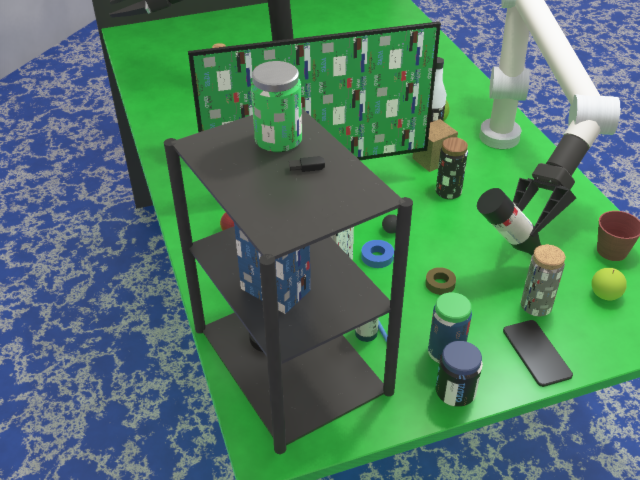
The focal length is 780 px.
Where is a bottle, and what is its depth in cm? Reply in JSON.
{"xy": [508, 220], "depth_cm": 150.7}
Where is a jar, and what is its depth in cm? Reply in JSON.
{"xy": [449, 322], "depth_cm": 138.2}
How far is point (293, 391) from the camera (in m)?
1.41
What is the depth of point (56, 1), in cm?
383.9
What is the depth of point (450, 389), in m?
1.36
